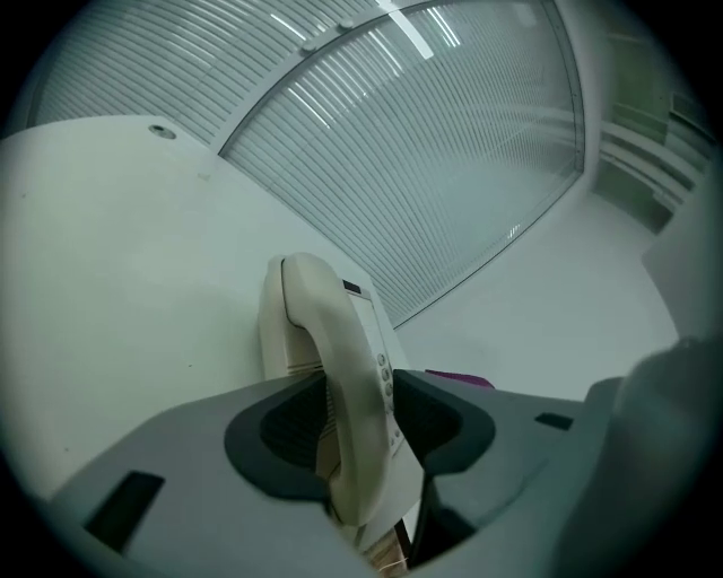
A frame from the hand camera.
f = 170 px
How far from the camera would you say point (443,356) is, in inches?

The depth is 32.3 inches.

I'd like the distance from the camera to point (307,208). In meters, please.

Maybe 0.462 meters.

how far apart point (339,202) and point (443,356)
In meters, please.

Roughly 0.864 meters in a straight line.

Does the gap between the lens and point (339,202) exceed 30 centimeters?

yes

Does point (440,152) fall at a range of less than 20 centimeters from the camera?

no

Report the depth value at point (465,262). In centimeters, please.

Around 80.5 centimeters.

